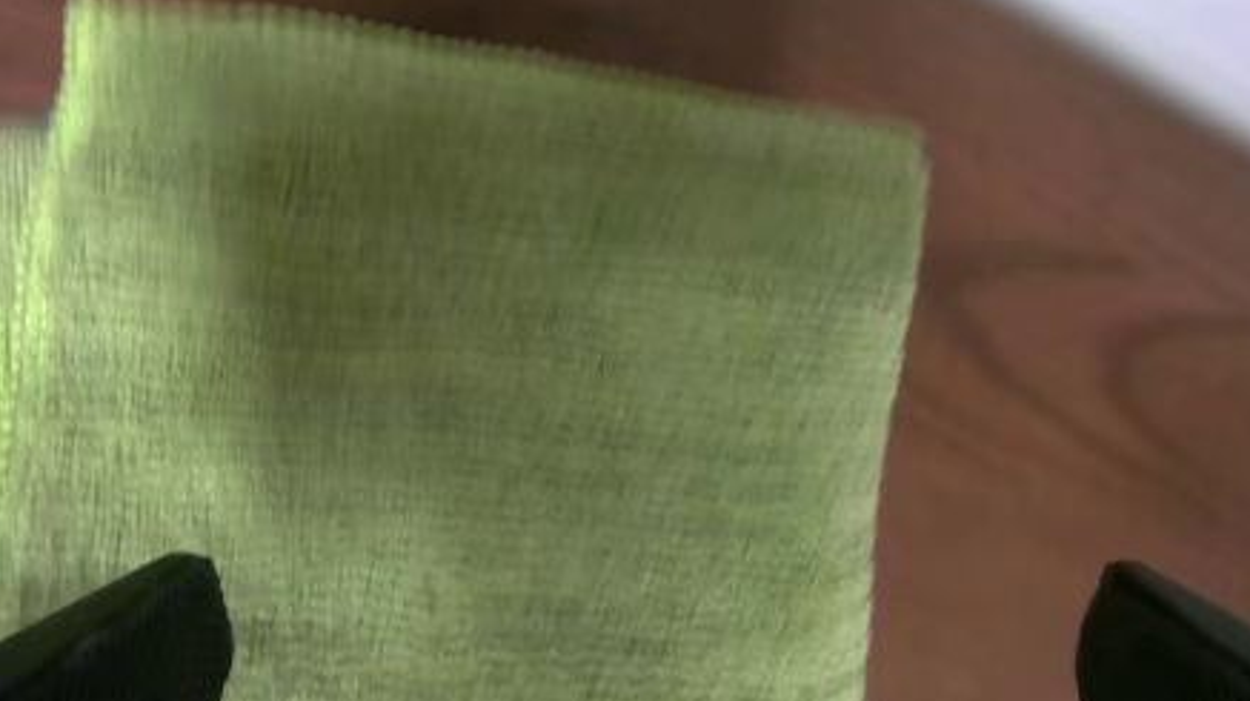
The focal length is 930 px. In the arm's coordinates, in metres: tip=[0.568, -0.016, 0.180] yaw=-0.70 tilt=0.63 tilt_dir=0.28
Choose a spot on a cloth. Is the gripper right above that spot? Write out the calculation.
Cloth: pixel (439, 307)
Spot straight below the gripper: (497, 501)
Error right in the picture ≈ -0.011 m
Error up in the picture ≈ 0.031 m
Picture right, in the arm's axes = (cos(yaw), sin(yaw)) = (cos(-0.70), sin(-0.70)) = (0.765, -0.644)
Picture up, in the arm's axes = (-sin(yaw), cos(yaw)) = (0.644, 0.765)
Move = error right × picture right + error up × picture up = -0.011 × (0.765, -0.644) + 0.031 × (0.644, 0.765) = (0.012, 0.031) m
New position = tip + move = (0.568, -0.016) + (0.012, 0.031) = (0.580, 0.015) m
Length of the move = √(0.012² + 0.031²) = 0.033 m
Lined up (within 0.02 m)? 0.033 ≥ 0.02, so no
